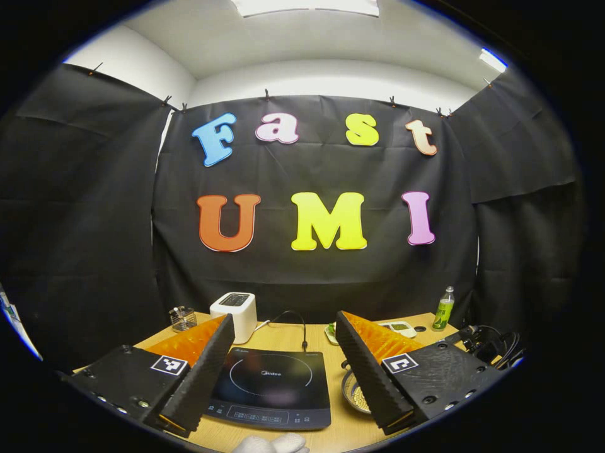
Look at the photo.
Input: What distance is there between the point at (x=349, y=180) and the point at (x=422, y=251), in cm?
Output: 55.5 centimetres.
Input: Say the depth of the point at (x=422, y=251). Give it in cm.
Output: 89.2 centimetres.
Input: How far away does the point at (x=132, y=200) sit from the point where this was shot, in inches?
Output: 27.6 inches.
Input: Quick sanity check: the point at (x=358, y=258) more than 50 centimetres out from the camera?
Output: Yes.
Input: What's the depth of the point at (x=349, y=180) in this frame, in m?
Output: 0.966 metres.
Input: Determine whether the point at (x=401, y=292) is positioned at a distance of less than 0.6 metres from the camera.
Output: No.
